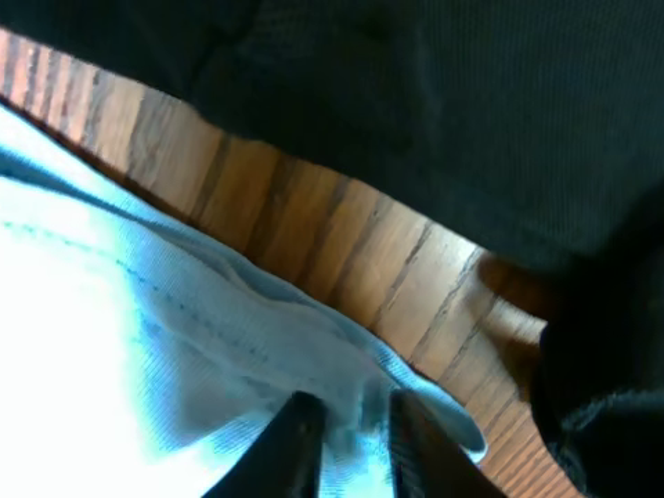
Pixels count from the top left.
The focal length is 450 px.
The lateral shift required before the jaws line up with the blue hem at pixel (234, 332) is 2 cm left.
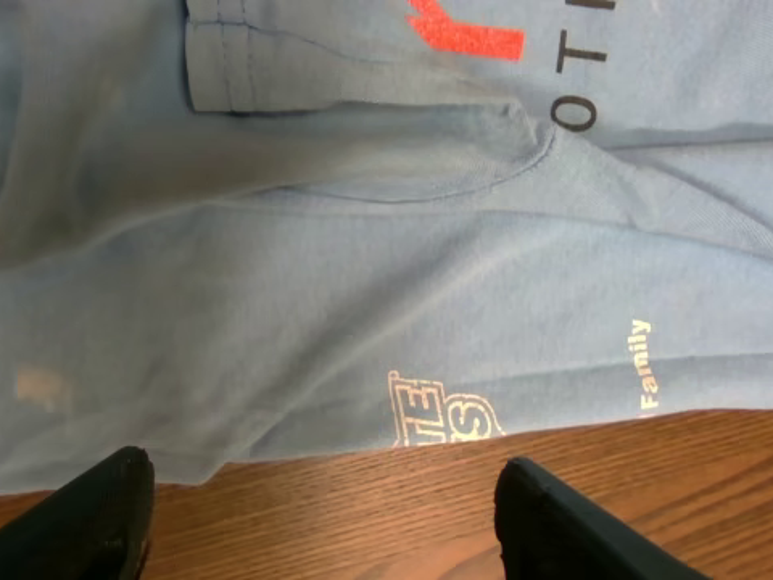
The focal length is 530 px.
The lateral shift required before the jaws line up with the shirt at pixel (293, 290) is 1 cm left.
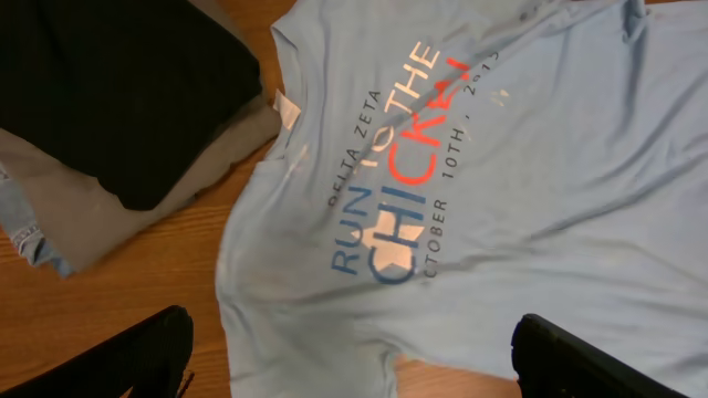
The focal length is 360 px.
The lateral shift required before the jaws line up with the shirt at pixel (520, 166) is 20 cm right.
